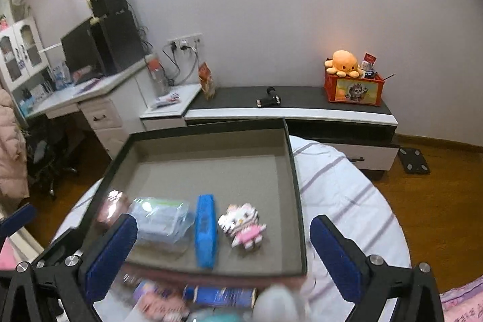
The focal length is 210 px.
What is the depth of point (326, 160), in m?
0.30
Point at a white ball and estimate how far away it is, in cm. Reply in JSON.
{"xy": [275, 307], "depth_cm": 12.6}
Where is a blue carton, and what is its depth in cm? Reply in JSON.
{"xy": [219, 293], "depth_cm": 18.3}
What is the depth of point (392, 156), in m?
0.88
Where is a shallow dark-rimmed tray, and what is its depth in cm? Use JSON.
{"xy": [296, 197], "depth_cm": 21.8}
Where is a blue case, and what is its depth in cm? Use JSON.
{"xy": [206, 230], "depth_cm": 23.6}
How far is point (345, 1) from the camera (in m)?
0.74
